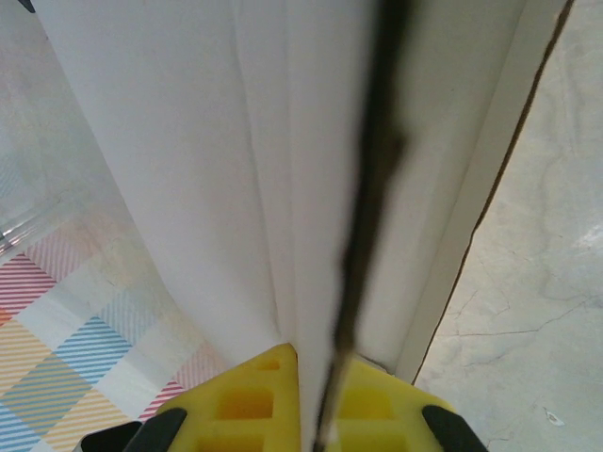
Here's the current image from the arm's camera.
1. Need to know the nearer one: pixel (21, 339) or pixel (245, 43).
Pixel (245, 43), it seems.
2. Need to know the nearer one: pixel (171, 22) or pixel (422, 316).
Pixel (171, 22), it seems.
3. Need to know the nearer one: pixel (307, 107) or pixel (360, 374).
Pixel (360, 374), it seems.
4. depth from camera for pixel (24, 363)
It's about 57.2 cm away.
